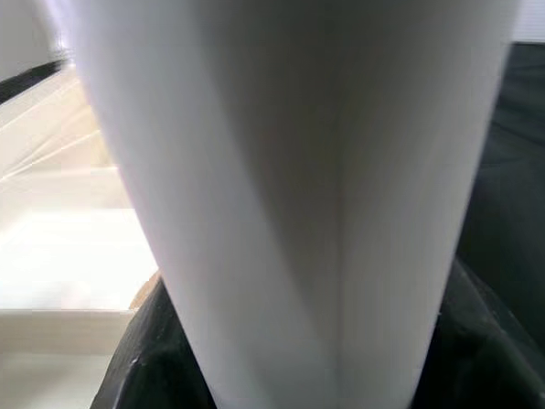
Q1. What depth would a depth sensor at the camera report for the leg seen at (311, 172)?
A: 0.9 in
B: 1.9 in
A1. B: 1.9 in

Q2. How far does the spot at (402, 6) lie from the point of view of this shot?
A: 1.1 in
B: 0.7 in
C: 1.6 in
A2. C: 1.6 in

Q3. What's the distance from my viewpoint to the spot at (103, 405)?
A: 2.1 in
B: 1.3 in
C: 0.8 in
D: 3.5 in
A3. A: 2.1 in

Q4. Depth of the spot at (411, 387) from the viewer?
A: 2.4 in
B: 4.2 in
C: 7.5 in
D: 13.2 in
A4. A: 2.4 in

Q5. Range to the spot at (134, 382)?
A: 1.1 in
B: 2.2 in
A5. B: 2.2 in

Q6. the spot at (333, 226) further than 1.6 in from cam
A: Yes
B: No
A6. A: Yes

